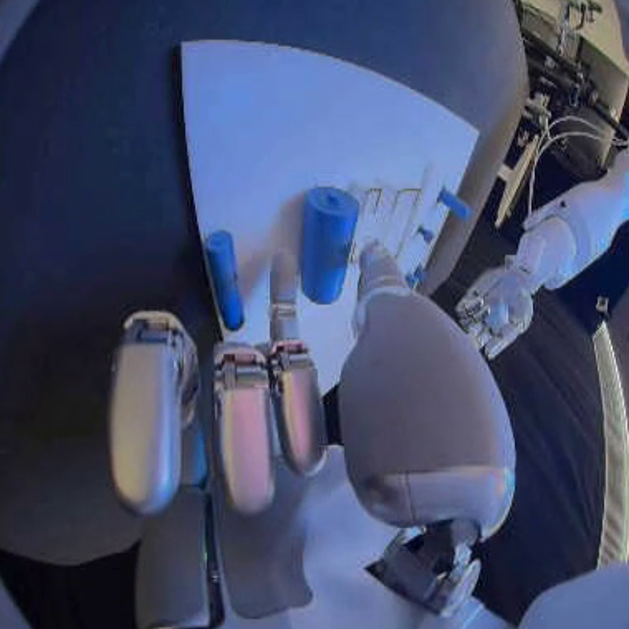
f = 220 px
Q1. I'd like the distance from the camera to the cylinder. A rough figure will do. Tell me briefly.
A1. Roughly 5 inches from the viewpoint.

Q2. What's the depth of the board in this frame? A rough figure will do. Tell me briefly.
A2. 4 inches from the camera.

Q3. Is the width of the cylinder above 3 inches? Answer yes or no.
A3. no

